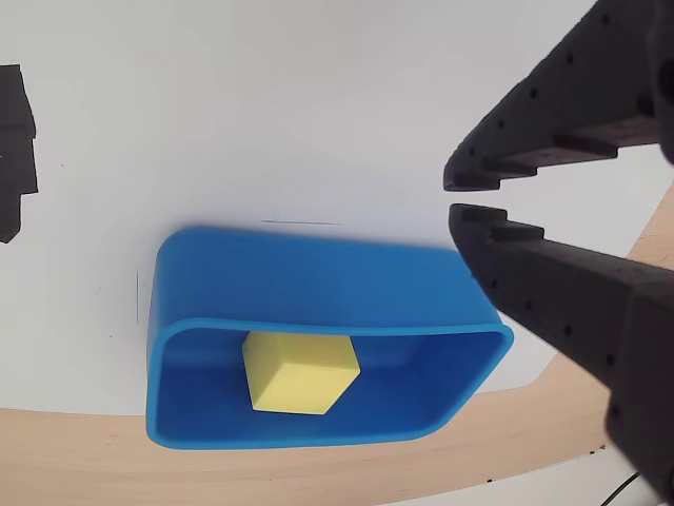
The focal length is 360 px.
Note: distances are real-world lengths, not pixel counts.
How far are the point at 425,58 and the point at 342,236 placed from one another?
0.416 ft

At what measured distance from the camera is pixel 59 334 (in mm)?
295

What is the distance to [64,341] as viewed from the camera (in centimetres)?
29.9

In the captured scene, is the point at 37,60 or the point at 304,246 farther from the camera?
the point at 304,246

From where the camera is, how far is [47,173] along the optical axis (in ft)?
0.731

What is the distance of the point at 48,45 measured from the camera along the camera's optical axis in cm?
18.6

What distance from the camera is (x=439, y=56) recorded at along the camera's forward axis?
22.4cm

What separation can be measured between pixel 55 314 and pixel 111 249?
0.077 m

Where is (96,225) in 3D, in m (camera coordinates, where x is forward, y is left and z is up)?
(0.247, 0.142, 0.035)

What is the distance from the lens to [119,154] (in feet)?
0.735

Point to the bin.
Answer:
[316, 274]

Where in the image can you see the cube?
[300, 373]

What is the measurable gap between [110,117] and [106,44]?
37mm

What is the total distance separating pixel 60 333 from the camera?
29.4cm

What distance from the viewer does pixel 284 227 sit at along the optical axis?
10.69 inches

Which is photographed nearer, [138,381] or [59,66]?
[59,66]

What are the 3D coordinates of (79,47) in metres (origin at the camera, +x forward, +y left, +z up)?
(0.190, 0.119, 0.119)

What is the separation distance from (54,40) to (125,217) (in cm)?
10.2
